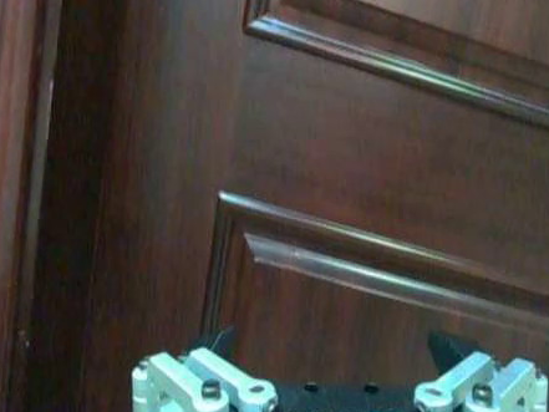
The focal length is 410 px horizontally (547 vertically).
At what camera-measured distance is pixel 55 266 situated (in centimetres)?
35.7

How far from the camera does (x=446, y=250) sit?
1.333 feet

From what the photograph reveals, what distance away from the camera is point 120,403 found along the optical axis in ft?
1.459

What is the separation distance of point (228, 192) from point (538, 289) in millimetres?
333

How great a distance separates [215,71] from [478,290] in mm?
316

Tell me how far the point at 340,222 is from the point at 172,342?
0.198 meters

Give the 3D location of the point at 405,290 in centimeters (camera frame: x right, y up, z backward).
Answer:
(13.6, -6.6, -41.3)

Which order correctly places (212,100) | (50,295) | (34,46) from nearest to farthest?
(34,46) < (50,295) < (212,100)

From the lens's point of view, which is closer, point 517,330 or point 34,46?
point 34,46

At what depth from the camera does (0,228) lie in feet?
1.038

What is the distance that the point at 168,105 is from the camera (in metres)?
0.404

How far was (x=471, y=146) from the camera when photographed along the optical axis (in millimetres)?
393

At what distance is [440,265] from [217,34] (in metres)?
0.283

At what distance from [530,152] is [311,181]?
22.4 centimetres

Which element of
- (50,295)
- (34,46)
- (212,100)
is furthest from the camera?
(212,100)

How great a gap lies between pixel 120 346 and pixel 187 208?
0.130 metres

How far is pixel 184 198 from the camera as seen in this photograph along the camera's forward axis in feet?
1.359

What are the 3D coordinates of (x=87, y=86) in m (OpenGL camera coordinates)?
(-0.155, 0.075, -0.355)

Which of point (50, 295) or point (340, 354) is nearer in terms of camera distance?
point (50, 295)

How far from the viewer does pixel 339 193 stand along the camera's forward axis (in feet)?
1.329

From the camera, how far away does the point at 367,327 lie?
42.0 centimetres

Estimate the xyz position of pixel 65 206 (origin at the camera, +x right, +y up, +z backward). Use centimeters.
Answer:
(-17.3, 0.0, -35.4)

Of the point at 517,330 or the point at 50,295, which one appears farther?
the point at 517,330
